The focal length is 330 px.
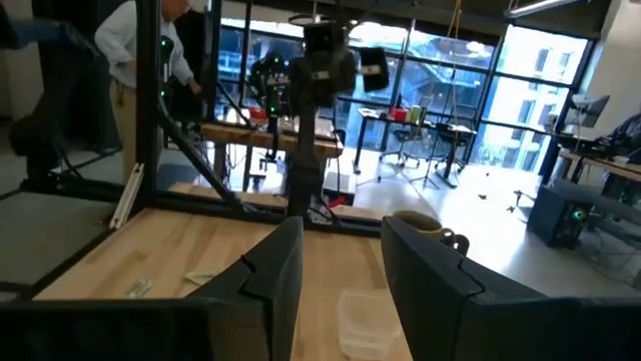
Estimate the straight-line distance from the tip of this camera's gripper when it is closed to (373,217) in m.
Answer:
0.784

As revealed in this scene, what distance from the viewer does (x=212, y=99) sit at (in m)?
2.143

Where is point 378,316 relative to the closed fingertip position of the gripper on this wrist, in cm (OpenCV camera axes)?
(7.7, 18.3, 36.9)

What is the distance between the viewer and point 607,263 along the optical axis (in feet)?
9.312

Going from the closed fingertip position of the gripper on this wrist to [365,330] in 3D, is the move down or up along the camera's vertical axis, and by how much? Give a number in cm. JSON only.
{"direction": "down", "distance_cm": 19.3}

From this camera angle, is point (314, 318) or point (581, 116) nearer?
point (314, 318)

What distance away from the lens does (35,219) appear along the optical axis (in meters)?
2.034

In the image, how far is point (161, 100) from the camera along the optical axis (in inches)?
27.93

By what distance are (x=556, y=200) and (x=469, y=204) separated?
917 millimetres

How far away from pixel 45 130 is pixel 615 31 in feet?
17.632

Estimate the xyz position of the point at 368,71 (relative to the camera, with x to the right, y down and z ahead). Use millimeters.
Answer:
(71, -153, 471)

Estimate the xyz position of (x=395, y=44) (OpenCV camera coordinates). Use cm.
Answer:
(101.5, -177.0, 432.2)

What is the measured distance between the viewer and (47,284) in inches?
18.94

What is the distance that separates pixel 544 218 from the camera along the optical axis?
310.1cm

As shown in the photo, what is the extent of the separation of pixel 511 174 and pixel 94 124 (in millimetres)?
5005

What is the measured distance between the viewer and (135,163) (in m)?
0.725

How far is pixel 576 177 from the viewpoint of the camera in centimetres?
331.6

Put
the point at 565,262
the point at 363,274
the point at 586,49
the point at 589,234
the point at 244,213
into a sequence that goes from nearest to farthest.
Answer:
the point at 363,274
the point at 244,213
the point at 565,262
the point at 589,234
the point at 586,49

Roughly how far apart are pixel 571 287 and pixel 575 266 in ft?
1.482

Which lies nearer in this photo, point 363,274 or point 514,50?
point 363,274

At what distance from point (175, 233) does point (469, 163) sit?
181.57 inches

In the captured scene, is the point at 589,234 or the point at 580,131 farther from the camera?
the point at 580,131

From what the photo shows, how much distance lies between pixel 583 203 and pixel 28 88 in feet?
16.409

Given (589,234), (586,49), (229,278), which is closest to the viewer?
(229,278)

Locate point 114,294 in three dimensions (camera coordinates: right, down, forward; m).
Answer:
(-0.303, 0.172, 0.482)

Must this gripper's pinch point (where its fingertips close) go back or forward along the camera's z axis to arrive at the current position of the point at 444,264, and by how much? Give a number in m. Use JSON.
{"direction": "back", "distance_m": 0.035}

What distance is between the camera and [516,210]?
12.323ft
